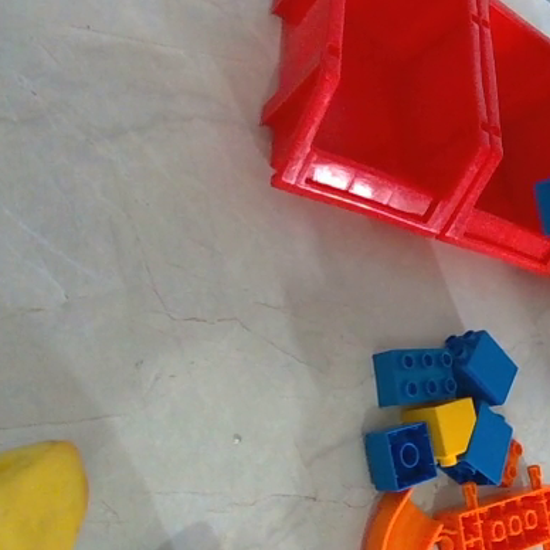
1. Using the usual image convention with the origin at the top-left corner, which has a smaller row index: the orange lego at pixel (401, 535) or the blue block at pixel (399, 452)?
The blue block.
2. If fog creeps into the image from the top edge, which of the orange lego at pixel (401, 535) or the blue brick at pixel (484, 367) is swallowed first?
The blue brick.
3. Is it wrong to say the blue brick at pixel (484, 367) isn't to the left of the blue block at pixel (399, 452)?
No.
4. To bring the blue block at pixel (399, 452) horizontally closer to the blue brick at pixel (484, 367), is moving it leftward in the image the wrong way?
Yes.
